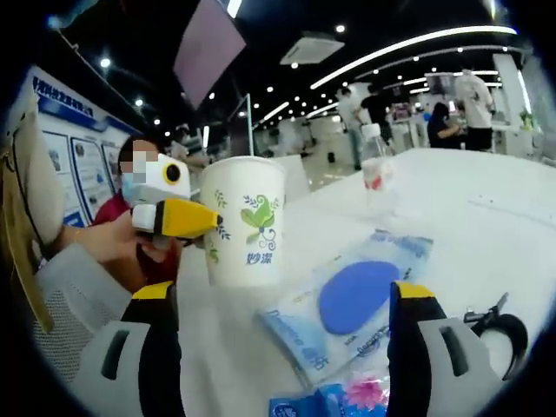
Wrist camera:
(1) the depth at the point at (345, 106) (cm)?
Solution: Depth: 304.8cm.
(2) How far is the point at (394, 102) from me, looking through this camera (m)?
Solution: Maybe 2.485m.
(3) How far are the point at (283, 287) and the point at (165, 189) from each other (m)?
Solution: I get 0.197m.
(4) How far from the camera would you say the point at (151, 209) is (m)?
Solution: 0.121m from the camera.
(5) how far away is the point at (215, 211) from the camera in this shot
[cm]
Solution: Approximately 11.1cm.
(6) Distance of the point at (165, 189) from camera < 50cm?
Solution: Yep.
